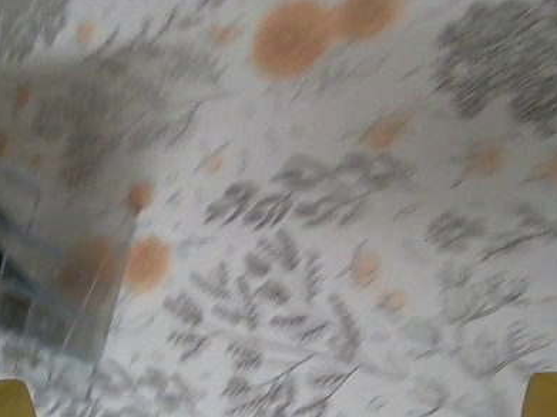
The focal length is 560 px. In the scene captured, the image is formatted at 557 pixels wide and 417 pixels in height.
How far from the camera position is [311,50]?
0.286 meters

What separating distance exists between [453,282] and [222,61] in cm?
17.1

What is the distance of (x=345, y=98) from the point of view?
0.270 metres

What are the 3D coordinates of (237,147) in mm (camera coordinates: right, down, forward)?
(-22, -32, 289)

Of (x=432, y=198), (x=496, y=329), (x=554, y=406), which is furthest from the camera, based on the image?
(x=432, y=198)

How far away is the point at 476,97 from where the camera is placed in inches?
9.60

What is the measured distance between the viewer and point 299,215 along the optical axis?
0.870 feet

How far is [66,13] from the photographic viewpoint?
1.233 ft

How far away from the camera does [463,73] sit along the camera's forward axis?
24.9 centimetres

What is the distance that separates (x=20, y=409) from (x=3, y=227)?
15.9 centimetres

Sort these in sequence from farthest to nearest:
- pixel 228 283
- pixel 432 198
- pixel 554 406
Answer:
pixel 228 283 → pixel 432 198 → pixel 554 406

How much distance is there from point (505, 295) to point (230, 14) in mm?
209

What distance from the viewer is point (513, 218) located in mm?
225

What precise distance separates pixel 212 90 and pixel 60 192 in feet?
0.376

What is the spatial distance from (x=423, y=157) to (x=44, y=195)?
22.8 cm

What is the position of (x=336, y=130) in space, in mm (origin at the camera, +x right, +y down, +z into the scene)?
(28, -38, 268)

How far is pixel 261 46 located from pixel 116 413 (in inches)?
8.07

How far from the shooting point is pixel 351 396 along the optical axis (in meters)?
0.235

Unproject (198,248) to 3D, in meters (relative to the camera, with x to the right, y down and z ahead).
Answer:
(-0.041, 0.020, 0.284)

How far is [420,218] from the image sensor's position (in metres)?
0.241

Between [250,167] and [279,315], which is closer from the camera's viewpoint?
[279,315]

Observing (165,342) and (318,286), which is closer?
(318,286)

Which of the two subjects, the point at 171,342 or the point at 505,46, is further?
the point at 171,342
